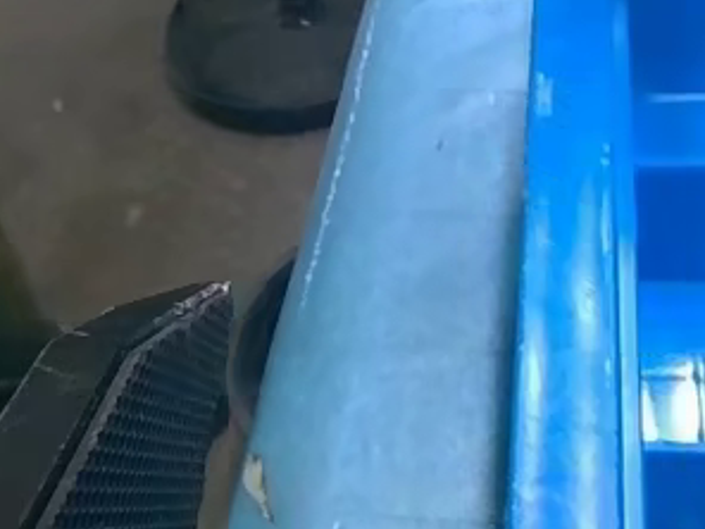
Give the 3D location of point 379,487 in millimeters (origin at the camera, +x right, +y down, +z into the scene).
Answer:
(5, 40, 174)

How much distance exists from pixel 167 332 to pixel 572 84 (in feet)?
0.28

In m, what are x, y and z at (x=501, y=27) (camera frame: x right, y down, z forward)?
(0.038, -0.061, 0.238)

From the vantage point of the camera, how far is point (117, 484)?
77 mm

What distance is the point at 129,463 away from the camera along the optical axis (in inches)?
3.10

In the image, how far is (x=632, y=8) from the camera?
0.622 feet

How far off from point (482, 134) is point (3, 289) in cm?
59.0

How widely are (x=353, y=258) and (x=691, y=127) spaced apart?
8.0 centimetres

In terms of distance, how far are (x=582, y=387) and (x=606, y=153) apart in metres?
0.04

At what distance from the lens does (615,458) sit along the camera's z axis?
0.363 feet

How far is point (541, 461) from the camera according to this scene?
11.2 centimetres

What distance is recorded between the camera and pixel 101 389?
7.8cm

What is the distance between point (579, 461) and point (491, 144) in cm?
11.5

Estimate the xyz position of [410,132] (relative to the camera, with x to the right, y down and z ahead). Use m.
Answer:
(0.014, -0.031, 0.223)

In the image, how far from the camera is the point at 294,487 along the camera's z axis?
178 mm

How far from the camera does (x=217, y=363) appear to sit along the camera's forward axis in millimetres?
103

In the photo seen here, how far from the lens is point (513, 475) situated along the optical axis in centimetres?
11.2

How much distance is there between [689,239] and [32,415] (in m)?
0.13
